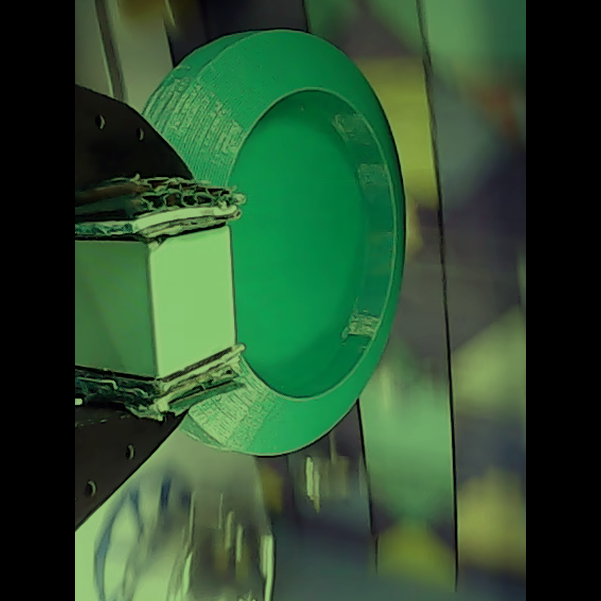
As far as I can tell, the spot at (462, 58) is 32.1cm from the camera.
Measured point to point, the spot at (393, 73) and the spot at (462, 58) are 3.5cm apart.
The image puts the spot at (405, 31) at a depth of 32.7cm.
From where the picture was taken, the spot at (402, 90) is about 33.9cm away.
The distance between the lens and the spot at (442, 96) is 33.3cm.
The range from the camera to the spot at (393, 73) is 33.8cm.
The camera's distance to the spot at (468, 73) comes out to 32.3cm.
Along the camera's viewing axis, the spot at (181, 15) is 37.0cm out.
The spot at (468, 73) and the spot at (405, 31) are 3.6cm apart.
